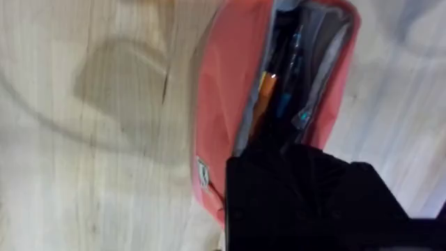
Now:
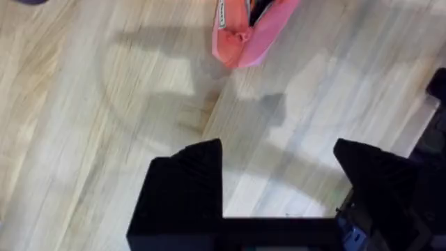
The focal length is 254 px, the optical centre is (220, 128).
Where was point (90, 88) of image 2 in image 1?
out of view
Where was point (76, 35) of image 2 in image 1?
[16, 243]
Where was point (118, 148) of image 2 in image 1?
out of view
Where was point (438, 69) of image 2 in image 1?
out of view
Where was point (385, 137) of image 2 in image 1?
[412, 206]
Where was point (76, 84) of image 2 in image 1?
out of view
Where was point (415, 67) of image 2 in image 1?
[443, 130]
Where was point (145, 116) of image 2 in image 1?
out of view
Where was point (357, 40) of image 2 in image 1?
[373, 127]
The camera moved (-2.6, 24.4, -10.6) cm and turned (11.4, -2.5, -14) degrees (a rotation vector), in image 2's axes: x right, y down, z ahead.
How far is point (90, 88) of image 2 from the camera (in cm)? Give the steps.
In image 1: out of view, so can't triangulate
Depth by eye ≈ 37.0 cm
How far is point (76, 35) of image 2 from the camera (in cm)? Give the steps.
In image 1: (16, 243)
Lens distortion: small
With the camera's turn undone = (16, 243) rotated by (-11.4, 2.5, 14) degrees = (-13, 247)
Disparity in y = 247 - 35 = 212 px
Pixels from centre = 247 - 128 = 119 px
Depth = (focal length * move down - pixels from centre * move ahead) / disparity = (254 * 24.4 - 119 * (-10.6)) / 212 = (6197.6 - (-1261.4)) / 212 = 7459 / 212 = 35.2 cm
